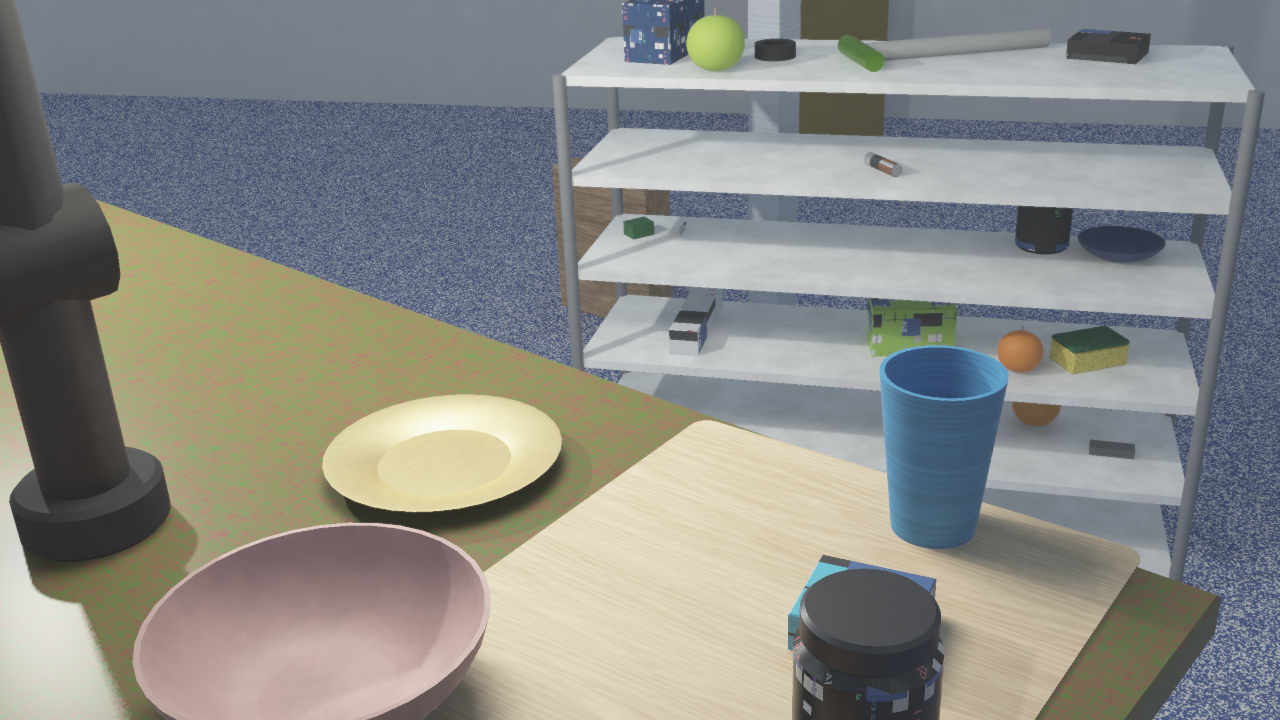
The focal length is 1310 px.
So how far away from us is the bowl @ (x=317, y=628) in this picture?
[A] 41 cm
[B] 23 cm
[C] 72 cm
[C] 72 cm
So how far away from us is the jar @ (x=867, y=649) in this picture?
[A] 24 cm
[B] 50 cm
[B] 50 cm
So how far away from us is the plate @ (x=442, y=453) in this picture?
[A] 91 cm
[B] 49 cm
[A] 91 cm
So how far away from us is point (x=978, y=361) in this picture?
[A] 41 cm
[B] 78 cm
[B] 78 cm
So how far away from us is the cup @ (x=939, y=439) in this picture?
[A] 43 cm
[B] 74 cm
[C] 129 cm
[B] 74 cm
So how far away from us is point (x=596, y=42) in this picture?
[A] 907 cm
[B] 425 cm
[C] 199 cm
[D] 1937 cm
[B] 425 cm
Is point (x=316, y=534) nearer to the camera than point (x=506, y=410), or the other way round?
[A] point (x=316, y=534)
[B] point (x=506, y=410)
[A] point (x=316, y=534)
